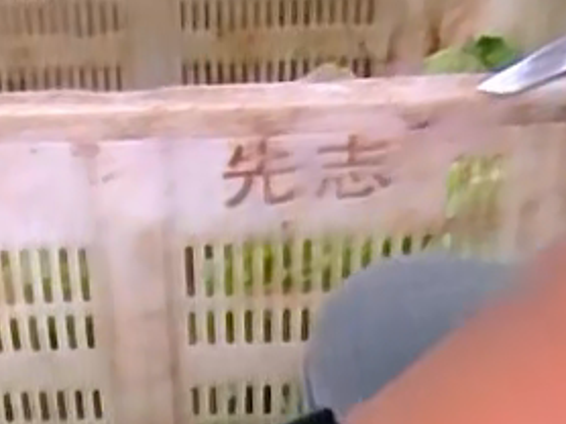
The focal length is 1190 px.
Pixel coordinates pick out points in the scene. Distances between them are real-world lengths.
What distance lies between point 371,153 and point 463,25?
0.46m

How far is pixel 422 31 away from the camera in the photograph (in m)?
1.08

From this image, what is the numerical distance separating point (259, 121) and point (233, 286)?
12.7cm

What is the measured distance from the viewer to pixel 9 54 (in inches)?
41.35

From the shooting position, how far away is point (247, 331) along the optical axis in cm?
70.8

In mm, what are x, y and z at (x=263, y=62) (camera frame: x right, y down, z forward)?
(-18, -136, 1079)

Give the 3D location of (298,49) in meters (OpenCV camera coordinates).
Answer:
(0.013, -0.144, 1.064)

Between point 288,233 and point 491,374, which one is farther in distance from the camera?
point 288,233

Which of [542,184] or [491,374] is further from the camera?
[542,184]

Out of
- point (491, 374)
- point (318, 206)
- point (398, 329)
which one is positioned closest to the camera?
point (491, 374)

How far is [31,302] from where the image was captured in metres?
0.68

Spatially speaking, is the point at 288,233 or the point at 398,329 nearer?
the point at 398,329

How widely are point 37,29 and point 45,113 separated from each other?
48.0 centimetres

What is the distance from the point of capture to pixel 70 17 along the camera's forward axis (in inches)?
40.91

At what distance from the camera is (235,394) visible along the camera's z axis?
0.74 metres

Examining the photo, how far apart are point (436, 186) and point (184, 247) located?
14.2 centimetres

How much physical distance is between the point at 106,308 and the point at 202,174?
10.6 cm

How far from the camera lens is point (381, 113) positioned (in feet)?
1.97

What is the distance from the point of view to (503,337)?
16.16 inches

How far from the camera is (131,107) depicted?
59.1 centimetres

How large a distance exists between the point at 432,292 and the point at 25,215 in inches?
8.86

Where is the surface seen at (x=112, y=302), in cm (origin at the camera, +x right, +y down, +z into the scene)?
(-9.8, 5.2, 68.1)

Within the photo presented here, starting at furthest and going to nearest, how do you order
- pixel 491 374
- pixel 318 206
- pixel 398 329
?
pixel 318 206 → pixel 398 329 → pixel 491 374
